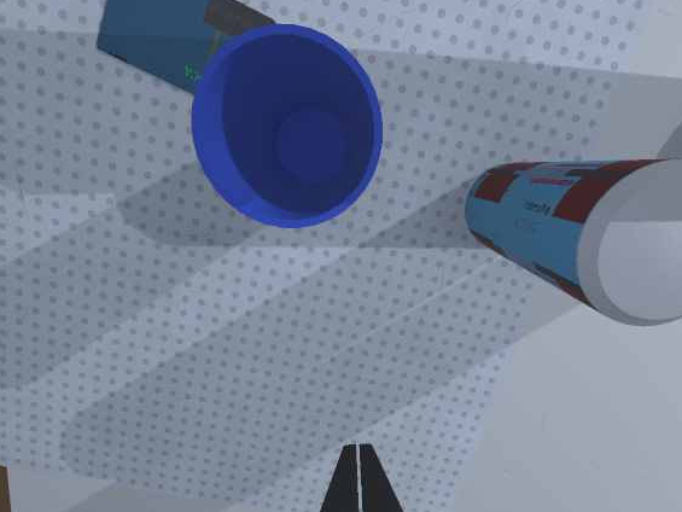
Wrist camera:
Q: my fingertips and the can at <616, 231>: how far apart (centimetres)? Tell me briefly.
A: Looks like 10.3 centimeters.
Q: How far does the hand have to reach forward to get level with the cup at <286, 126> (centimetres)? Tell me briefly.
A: Around 14.1 centimeters forward.
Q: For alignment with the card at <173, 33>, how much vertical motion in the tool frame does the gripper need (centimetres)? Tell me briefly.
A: You need 15.6 centimeters up.
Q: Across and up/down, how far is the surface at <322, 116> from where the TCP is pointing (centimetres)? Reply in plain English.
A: 1.6 centimeters to the left and 11.3 centimeters up in the gripper frame.
